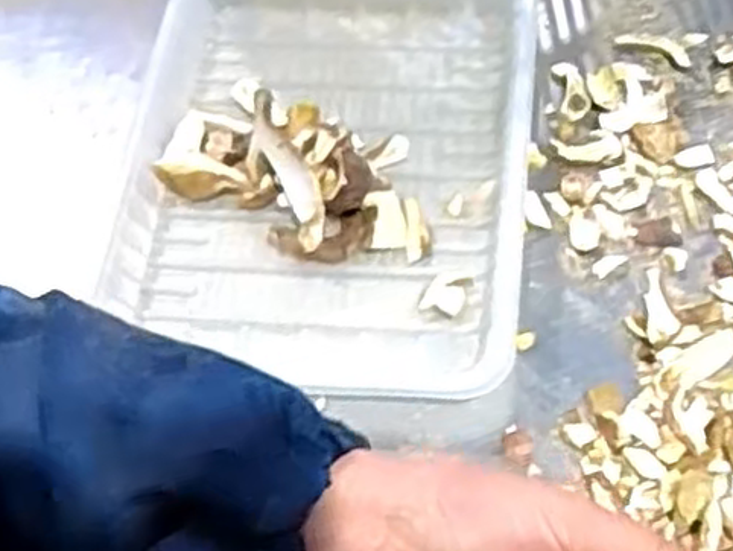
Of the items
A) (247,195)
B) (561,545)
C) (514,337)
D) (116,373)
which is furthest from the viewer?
(247,195)

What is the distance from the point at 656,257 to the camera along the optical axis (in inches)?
19.35

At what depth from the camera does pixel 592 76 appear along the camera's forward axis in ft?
1.783

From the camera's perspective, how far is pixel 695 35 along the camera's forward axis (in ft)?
1.814

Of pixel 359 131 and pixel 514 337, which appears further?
pixel 359 131

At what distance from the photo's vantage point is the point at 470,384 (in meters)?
0.447

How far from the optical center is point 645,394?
1.493ft

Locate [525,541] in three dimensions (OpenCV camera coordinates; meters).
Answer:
(0.048, 0.079, 0.297)

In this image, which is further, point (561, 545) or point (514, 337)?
point (514, 337)

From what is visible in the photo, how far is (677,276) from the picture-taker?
48.5 cm

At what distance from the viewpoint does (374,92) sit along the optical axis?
0.563 m

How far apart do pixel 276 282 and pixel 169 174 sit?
0.279ft

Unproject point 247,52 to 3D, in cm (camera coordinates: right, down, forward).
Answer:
(-6.9, -13.0, 59.2)

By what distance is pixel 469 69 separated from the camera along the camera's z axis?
0.560 metres

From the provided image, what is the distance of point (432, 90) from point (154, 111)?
15.6cm

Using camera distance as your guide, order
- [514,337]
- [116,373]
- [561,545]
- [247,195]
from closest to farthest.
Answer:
[561,545]
[116,373]
[514,337]
[247,195]

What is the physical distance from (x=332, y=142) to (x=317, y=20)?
0.116m

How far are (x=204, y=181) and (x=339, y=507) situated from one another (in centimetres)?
26.3

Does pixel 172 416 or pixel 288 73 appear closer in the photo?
pixel 172 416

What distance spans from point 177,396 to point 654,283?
0.262 m

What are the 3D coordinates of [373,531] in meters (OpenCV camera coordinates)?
(0.003, 0.077, 0.306)

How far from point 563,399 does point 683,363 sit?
2.36 inches

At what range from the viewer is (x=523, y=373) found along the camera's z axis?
18.58 inches
